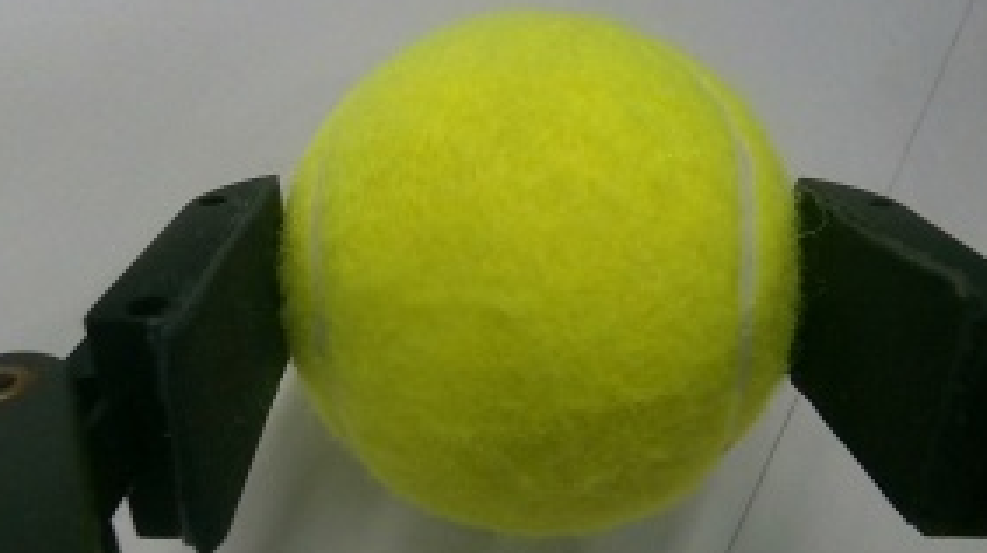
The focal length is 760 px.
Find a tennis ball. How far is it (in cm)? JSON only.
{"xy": [540, 250], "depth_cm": 7.7}
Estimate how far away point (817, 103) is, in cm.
17.2
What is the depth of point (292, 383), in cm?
12.0
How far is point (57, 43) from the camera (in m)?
0.14
